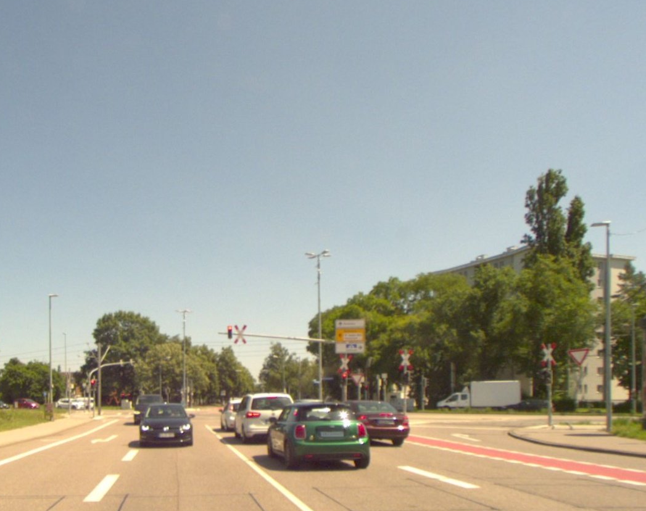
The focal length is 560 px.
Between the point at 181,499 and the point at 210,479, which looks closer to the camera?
the point at 181,499

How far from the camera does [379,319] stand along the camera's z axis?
78.0 metres

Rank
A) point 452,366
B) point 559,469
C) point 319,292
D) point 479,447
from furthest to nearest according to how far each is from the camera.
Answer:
point 452,366, point 319,292, point 479,447, point 559,469

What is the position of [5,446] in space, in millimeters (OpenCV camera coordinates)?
(-10902, 6271, 16797)

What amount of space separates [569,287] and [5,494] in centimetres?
6529

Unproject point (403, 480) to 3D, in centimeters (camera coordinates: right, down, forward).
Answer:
(153, 425, 1082)

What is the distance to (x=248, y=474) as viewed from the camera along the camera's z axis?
11485 mm

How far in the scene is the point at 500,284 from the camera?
218ft

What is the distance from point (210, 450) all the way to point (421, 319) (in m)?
55.0

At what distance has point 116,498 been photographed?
827 cm

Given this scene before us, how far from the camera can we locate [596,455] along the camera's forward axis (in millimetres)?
18762

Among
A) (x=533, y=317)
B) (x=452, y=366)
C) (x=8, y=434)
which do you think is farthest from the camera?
(x=452, y=366)

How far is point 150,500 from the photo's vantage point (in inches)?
321

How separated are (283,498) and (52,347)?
1241 inches

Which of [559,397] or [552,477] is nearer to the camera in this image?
[552,477]

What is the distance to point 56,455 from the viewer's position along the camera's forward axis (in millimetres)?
14692

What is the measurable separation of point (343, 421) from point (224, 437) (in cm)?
1012

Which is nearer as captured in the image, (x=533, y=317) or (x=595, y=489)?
(x=595, y=489)

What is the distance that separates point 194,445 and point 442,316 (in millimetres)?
56504

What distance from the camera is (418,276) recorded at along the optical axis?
8145cm

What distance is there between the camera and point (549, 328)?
64462 millimetres

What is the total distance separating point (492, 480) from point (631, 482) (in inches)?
103

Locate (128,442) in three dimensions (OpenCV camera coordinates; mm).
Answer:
(-7298, 6869, 19635)
